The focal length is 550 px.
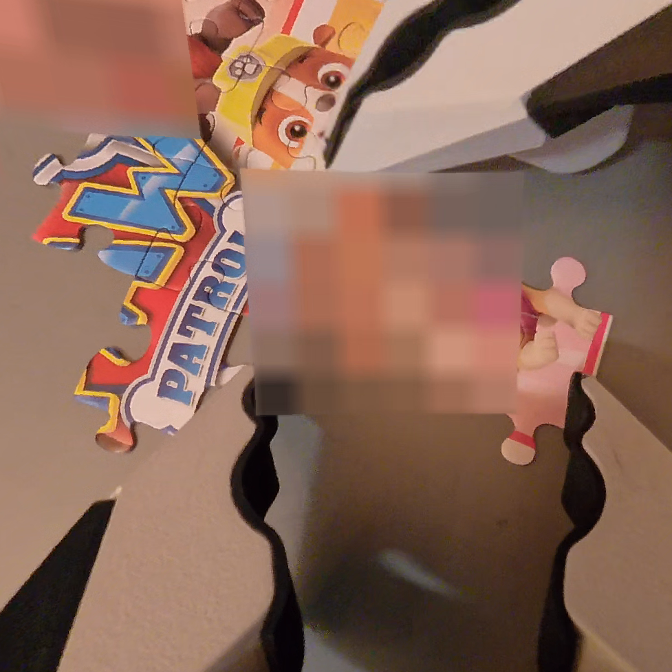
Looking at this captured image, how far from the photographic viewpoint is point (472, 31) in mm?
122

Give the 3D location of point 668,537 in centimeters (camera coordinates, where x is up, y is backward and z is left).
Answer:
(-3.0, -7.2, -5.0)

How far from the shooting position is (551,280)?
0.526ft

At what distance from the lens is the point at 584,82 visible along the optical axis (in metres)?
0.103

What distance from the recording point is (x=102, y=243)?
180 millimetres

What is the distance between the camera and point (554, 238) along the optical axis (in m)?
0.165

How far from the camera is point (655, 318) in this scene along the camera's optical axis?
0.152 metres

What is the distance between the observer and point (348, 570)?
0.449 feet

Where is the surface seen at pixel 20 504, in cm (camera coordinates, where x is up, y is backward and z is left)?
(-4.6, -15.4, 7.9)

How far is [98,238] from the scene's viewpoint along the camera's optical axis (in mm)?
181

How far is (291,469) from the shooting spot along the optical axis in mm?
149
